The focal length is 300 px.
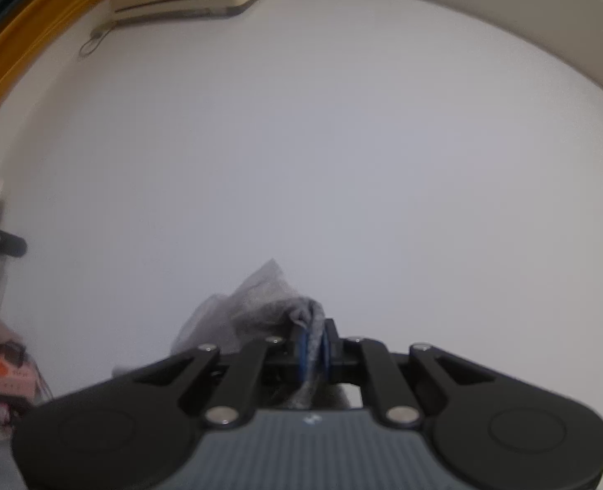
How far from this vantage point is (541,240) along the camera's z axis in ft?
1.389

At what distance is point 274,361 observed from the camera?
8.3cm

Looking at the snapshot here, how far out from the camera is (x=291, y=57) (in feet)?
2.155

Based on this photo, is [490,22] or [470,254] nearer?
[470,254]

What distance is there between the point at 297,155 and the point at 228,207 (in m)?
0.160

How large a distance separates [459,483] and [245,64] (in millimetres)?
829

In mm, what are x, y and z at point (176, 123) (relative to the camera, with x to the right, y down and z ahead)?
(-295, -286, 639)

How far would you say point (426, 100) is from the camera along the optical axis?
1.823 feet

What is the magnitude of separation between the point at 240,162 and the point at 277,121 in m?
0.115

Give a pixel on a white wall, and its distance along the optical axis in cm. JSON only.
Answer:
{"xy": [350, 156], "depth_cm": 53.4}

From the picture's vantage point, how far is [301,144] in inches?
22.04

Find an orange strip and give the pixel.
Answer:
(15, 61)

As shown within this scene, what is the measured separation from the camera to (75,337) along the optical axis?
53.2 centimetres

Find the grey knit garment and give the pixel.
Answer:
(263,301)

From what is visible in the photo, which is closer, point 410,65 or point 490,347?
point 490,347

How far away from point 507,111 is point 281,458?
2.447ft

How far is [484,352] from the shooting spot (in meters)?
0.394

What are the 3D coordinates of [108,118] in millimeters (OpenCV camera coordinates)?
(-564, -370, 705)

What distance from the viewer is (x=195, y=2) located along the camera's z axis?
2.670ft

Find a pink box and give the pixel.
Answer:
(2, 374)
